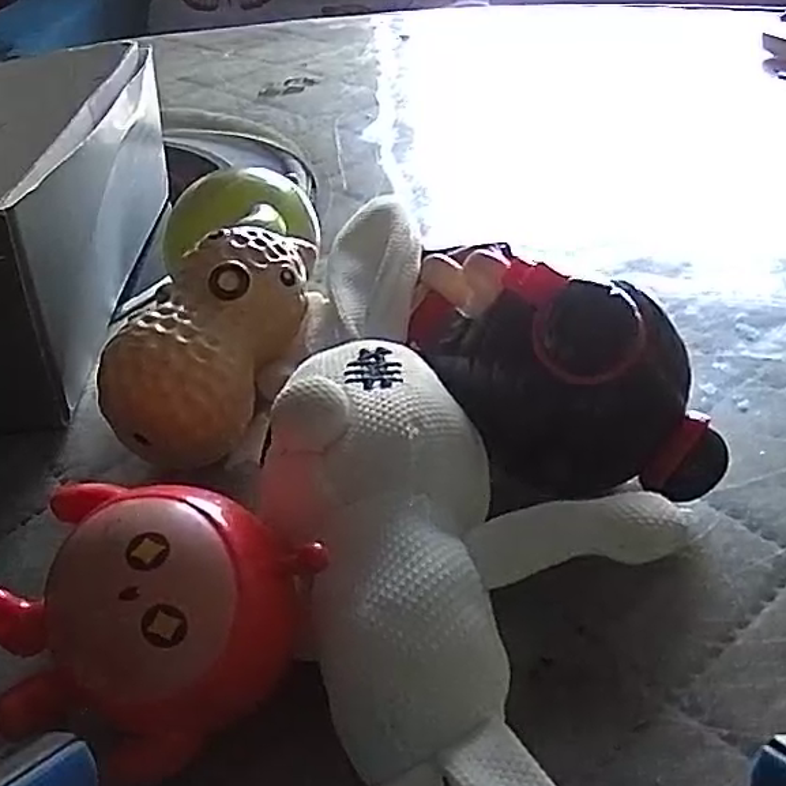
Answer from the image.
Input: Is it true that the tan peanut toy is anywhere but the left half of the image?
Options: no | yes
Output: no
Input: Would the tan peanut toy be left of centre in a horizontally flipped copy of this image?
Options: yes | no
Output: no
